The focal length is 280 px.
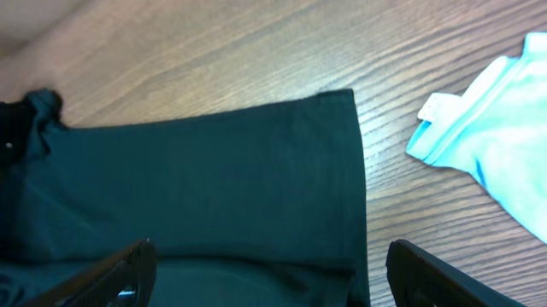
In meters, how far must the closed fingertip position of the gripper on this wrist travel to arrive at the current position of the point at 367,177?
0.191

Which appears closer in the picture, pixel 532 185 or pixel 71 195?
pixel 532 185

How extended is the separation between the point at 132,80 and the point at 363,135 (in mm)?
291

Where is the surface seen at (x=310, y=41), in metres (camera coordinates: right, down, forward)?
(0.042, -0.117, 0.290)

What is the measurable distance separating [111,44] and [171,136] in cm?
16.3

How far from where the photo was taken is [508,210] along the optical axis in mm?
223

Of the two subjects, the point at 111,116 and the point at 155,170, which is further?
the point at 111,116

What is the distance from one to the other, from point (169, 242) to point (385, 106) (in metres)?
0.272

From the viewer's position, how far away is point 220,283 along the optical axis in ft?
0.955

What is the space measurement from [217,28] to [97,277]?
314mm

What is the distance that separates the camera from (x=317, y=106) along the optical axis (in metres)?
0.282

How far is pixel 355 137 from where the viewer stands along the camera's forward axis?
0.268m

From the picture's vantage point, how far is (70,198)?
1.189ft

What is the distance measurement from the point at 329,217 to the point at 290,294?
86 mm

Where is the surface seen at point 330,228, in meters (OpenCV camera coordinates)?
(0.057, 0.073, 0.267)

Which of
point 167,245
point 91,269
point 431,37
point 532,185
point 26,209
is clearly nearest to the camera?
point 91,269

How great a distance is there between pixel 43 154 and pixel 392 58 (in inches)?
18.00

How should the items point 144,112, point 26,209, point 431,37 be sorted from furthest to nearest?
1. point 26,209
2. point 144,112
3. point 431,37

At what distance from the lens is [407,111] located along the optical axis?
10.15 inches

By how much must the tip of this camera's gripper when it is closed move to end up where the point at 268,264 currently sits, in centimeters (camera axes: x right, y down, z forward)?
(-0.2, 7.9, 18.5)

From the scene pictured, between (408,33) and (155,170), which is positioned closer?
(408,33)

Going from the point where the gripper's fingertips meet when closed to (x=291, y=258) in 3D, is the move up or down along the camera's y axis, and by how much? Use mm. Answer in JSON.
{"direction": "down", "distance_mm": 71}

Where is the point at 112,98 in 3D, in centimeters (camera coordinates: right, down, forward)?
(-20.7, -7.0, 35.9)

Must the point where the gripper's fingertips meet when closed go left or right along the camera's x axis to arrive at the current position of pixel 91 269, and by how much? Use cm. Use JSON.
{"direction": "left", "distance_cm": 4.4}

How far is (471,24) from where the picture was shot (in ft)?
0.817

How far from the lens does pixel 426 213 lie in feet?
0.805

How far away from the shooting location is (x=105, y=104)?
0.362 meters
